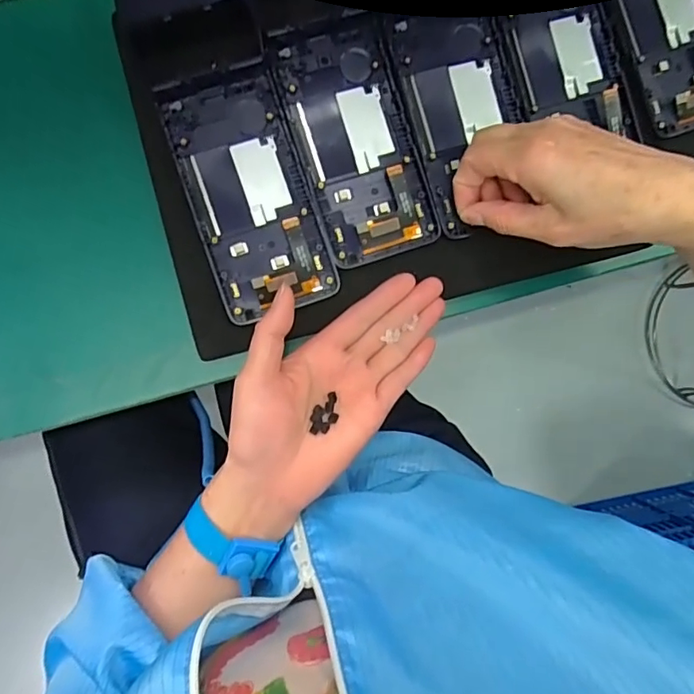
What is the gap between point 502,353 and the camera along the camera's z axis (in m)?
1.05

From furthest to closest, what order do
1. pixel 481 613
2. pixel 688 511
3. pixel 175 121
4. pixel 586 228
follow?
pixel 688 511 > pixel 175 121 > pixel 586 228 > pixel 481 613

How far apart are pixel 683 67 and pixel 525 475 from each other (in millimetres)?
874

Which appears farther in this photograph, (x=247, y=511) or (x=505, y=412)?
(x=505, y=412)

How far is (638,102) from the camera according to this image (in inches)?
14.75

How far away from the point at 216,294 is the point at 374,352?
11.5 centimetres

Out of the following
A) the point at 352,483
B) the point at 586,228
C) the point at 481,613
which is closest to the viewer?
the point at 481,613

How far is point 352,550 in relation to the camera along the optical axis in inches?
12.72

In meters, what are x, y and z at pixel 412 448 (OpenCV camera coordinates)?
(0.063, 0.098, 0.500)

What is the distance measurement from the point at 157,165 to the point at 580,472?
3.524 feet

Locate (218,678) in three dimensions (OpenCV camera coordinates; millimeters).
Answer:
(-67, 174, 272)

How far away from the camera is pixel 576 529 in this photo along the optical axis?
0.27 m

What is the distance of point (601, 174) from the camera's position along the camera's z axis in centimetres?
28.5

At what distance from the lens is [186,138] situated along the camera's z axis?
1.138ft

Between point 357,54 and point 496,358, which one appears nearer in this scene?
point 357,54

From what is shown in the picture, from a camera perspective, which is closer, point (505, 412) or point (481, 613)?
point (481, 613)

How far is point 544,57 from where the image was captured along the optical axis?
0.37 m

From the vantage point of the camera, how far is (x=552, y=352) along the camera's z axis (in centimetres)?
107.4

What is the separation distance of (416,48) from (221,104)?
0.461ft

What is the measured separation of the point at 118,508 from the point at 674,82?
2.065 feet

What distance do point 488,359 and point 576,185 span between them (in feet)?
2.58

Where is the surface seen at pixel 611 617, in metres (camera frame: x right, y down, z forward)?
(0.113, 0.116, 0.222)

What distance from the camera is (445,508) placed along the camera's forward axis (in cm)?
29.5
